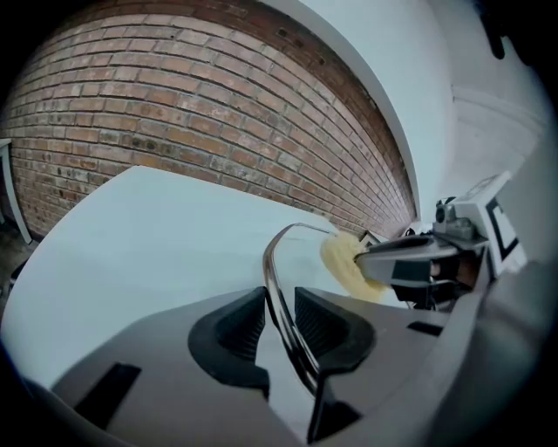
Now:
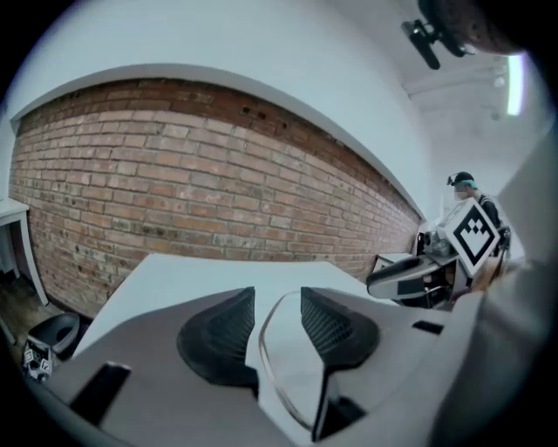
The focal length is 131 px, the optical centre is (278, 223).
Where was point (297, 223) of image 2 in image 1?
[306, 168]
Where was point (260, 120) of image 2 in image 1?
[295, 47]
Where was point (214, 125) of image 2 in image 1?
[241, 38]
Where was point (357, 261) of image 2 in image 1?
[349, 229]
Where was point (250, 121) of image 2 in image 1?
[284, 45]
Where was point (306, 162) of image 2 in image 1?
[333, 107]
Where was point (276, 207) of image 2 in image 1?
[289, 143]
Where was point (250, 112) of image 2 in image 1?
[287, 36]
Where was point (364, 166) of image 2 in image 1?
[388, 138]
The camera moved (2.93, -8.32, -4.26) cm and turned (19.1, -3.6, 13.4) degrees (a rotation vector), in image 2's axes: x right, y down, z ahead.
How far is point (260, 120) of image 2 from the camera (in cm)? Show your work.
Match in image 1: (295, 47)
Lens distortion: too large to triangulate
Depth: about 51.7 cm
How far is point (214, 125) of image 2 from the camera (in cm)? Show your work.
Match in image 1: (241, 38)
Lens distortion: too large to triangulate
Depth: about 45.0 cm
